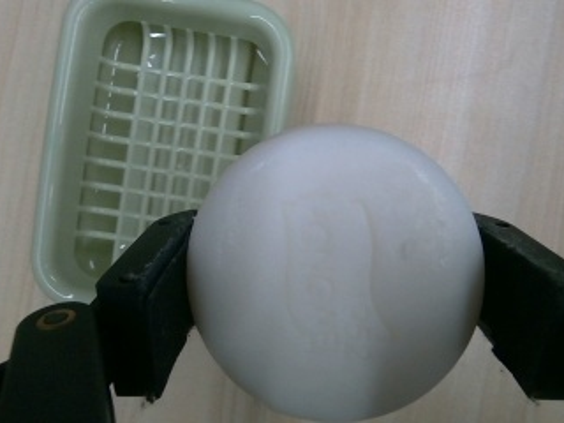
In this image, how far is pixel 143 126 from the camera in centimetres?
15.6

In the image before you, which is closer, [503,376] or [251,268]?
[251,268]

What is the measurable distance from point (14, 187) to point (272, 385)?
0.526 feet

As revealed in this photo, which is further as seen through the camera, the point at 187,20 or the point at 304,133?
the point at 187,20

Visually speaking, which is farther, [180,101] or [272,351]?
[180,101]

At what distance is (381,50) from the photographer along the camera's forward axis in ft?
0.557

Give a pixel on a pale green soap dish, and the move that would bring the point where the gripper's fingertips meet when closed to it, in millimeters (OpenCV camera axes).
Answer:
[87,133], offset (-89, -38, 38)

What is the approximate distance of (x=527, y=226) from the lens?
171 mm

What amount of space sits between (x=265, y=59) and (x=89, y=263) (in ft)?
0.347

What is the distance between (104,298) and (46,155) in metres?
0.100

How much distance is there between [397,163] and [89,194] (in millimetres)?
128

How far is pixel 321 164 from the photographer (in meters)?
0.074

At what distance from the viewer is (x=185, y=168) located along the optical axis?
15.7 centimetres

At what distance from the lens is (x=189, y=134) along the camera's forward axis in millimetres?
157

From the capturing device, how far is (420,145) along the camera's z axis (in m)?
0.171

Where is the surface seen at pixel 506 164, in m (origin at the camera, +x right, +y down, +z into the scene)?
(0.103, -0.021, 0.170)

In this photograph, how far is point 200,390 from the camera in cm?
17.6

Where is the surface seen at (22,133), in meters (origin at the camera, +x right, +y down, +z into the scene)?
(-0.116, -0.035, 0.174)
